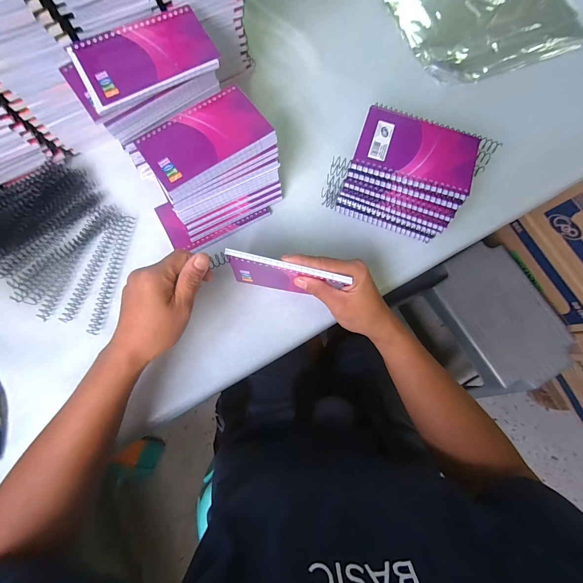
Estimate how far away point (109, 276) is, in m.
0.364
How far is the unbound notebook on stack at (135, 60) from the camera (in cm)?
30.4
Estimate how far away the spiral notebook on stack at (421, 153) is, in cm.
32.8
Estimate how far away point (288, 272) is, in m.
0.323
